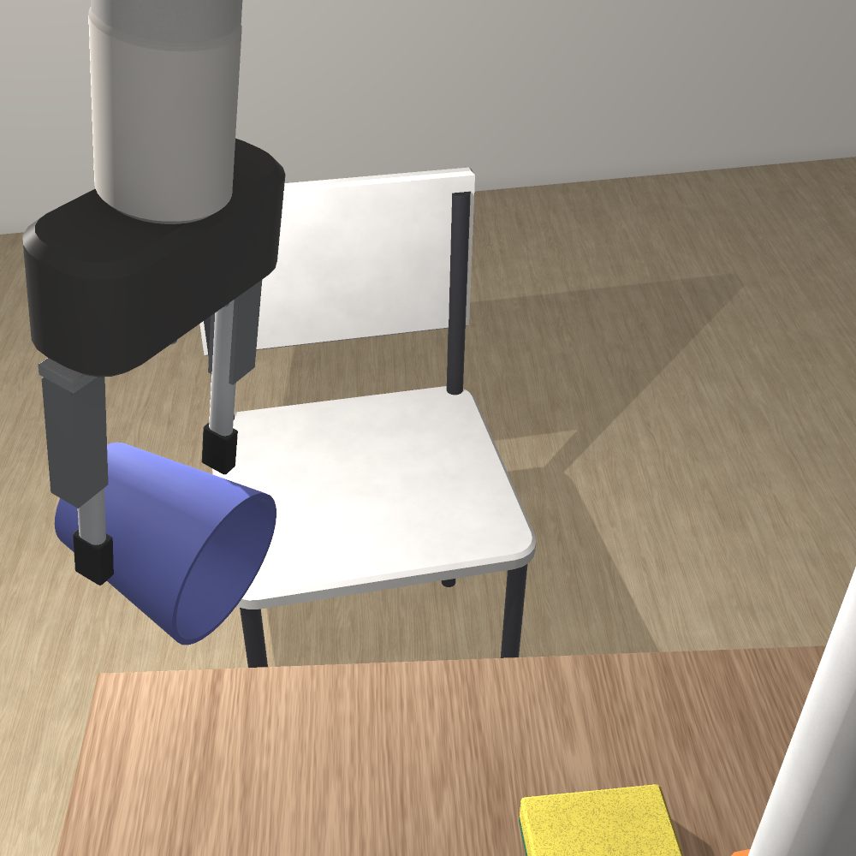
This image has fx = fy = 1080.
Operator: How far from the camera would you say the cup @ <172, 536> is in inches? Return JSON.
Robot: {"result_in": 19}
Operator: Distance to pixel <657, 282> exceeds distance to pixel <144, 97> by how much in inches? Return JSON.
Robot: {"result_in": 104}
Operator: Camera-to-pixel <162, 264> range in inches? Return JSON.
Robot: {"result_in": 15}
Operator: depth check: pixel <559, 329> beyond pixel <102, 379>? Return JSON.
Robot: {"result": true}
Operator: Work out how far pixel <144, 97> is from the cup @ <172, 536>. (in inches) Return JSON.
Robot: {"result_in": 8}
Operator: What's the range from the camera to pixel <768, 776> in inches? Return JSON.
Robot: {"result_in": 30}
